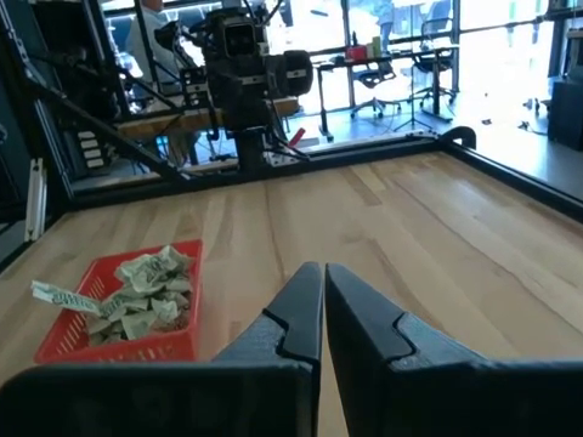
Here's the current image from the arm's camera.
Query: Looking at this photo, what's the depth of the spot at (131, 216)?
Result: Somewhere near 26.2 in.
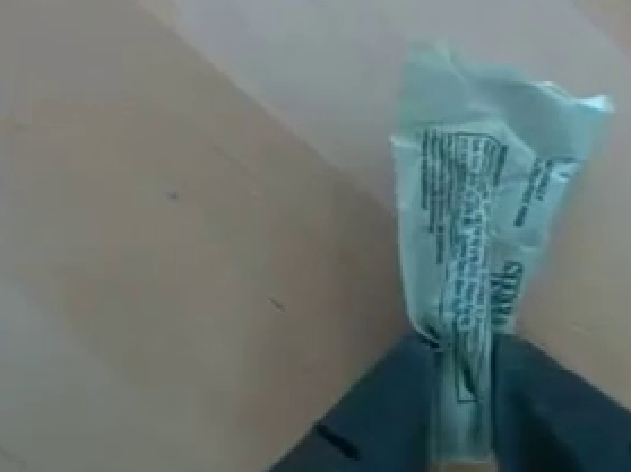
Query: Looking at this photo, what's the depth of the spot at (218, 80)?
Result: Somewhere near 4.6 in.
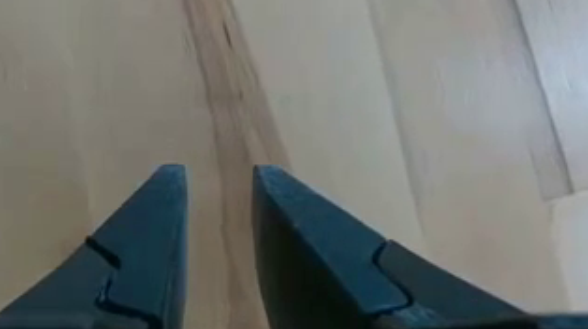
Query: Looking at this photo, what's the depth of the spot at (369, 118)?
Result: Somewhere near 7.0 in.
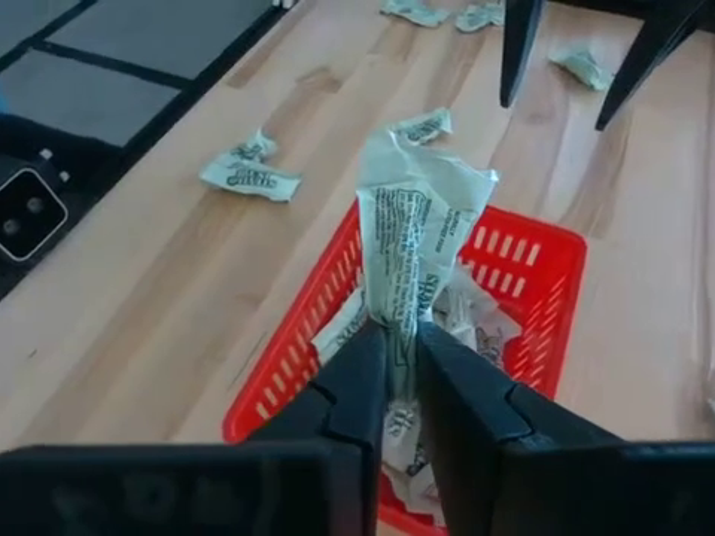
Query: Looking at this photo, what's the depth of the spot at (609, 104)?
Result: Somewhere near 7.6 in.
